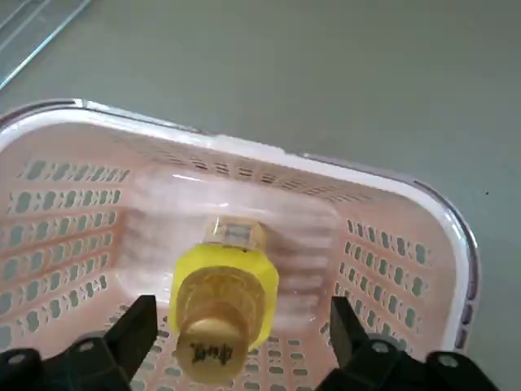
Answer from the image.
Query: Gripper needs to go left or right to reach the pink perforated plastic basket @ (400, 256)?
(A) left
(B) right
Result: B
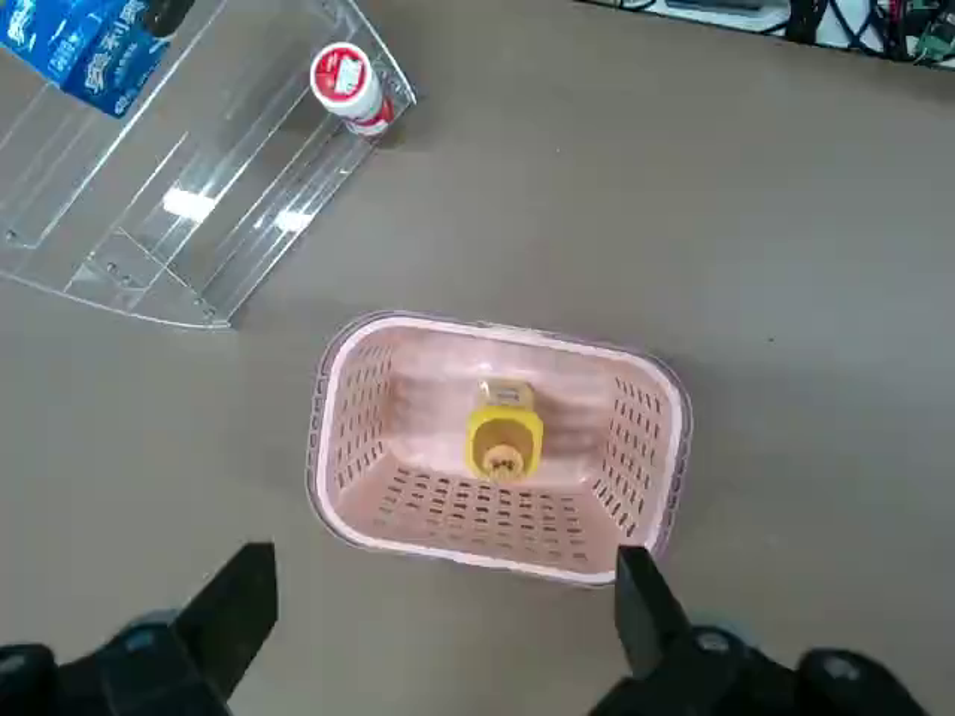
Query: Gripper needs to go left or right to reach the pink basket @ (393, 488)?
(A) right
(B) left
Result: B
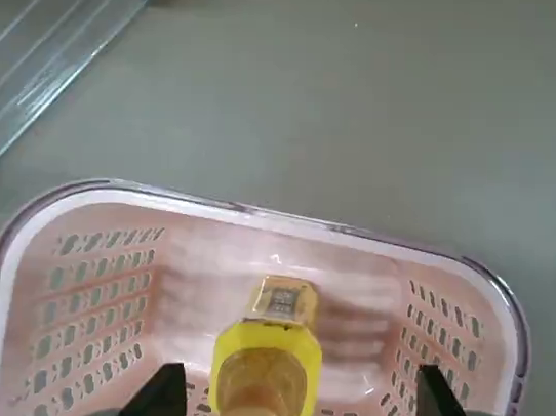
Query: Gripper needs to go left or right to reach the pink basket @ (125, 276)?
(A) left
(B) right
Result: A
